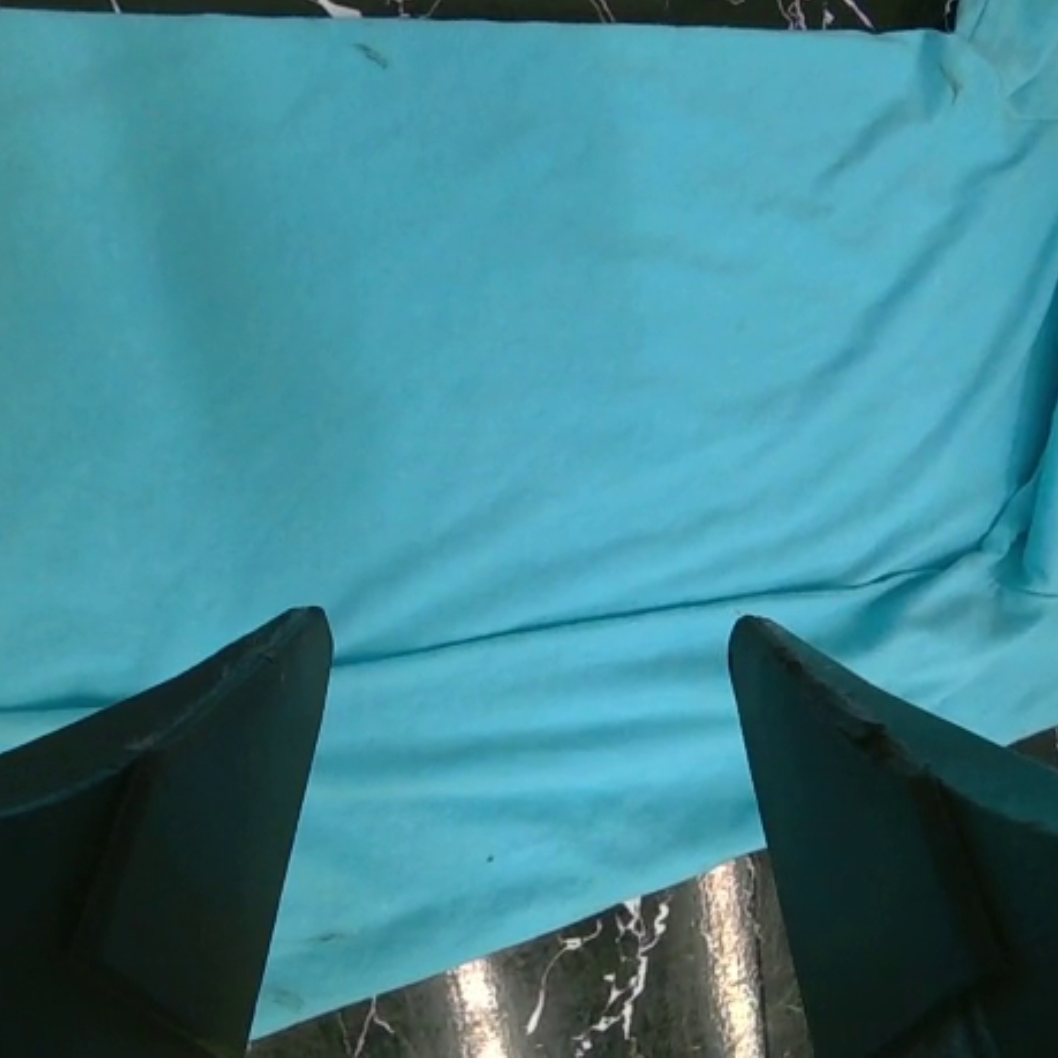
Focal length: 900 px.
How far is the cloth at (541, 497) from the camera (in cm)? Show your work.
Actual size ≈ 30.0 cm
Opposite edges: (519, 25), (561, 923)
Size in the image = √((561 − 519)² + (923 − 25)²) = 899 px
Distance from the camera = focal length × actual size / size in the image = 900 × 30.0 / 899 = 30.0 cm
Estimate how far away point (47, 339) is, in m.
0.233
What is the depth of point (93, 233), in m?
0.233
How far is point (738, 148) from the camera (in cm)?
29.9
